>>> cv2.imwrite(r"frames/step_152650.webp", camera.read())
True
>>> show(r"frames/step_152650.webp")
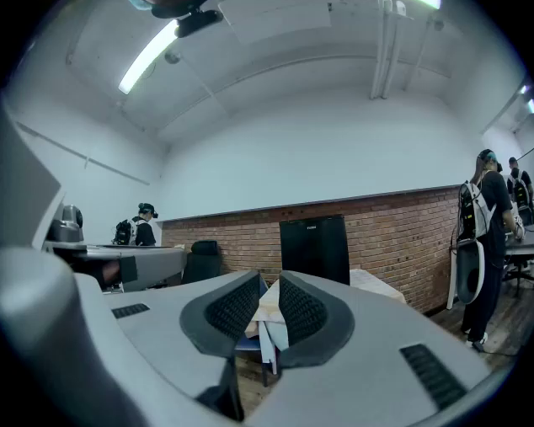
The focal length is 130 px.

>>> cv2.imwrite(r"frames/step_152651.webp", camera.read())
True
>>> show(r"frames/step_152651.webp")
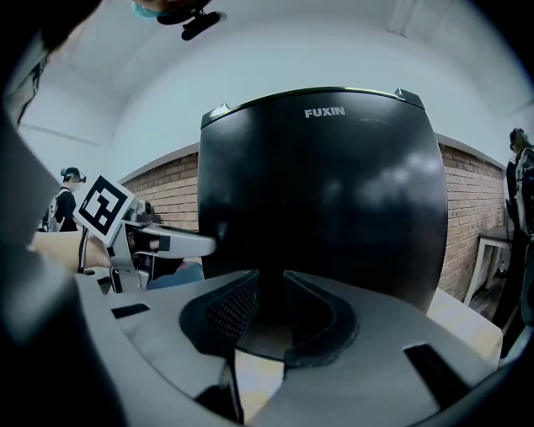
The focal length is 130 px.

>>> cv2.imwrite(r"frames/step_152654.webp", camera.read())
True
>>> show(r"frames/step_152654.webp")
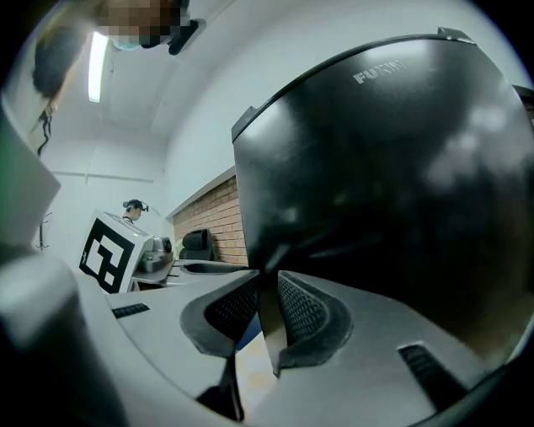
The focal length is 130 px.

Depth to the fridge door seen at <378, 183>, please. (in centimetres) That's 7 centimetres.
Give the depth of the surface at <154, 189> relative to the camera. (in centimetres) It's roughly 189 centimetres from the lens.
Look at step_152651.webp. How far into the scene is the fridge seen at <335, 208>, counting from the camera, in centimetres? That's 14 centimetres.
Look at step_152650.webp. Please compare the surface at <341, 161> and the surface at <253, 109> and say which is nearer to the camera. Should be the surface at <341, 161>.
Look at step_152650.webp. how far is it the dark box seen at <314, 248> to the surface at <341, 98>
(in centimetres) Close to 193 centimetres.
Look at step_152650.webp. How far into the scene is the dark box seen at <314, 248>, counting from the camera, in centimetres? Approximately 74 centimetres.
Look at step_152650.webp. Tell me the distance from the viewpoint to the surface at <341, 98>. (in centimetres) Depth: 119 centimetres.
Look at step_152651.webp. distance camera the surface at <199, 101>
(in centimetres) Somewhere near 60 centimetres.
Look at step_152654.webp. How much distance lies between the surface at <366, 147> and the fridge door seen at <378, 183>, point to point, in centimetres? That's roughly 4 centimetres.
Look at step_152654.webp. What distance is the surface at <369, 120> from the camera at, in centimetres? Depth: 7 centimetres.
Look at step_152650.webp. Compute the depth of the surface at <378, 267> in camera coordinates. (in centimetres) Its depth is about 93 centimetres.
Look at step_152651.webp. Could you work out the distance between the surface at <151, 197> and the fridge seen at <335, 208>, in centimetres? The distance is about 135 centimetres.
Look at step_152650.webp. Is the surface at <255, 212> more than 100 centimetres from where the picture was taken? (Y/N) Y.
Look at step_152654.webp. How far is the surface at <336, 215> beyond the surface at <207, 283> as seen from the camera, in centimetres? 3 centimetres, approximately.
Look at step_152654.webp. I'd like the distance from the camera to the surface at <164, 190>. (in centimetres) The surface at <164, 190> sits about 194 centimetres away.
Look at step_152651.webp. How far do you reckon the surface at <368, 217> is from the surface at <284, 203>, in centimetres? Just about 10 centimetres.
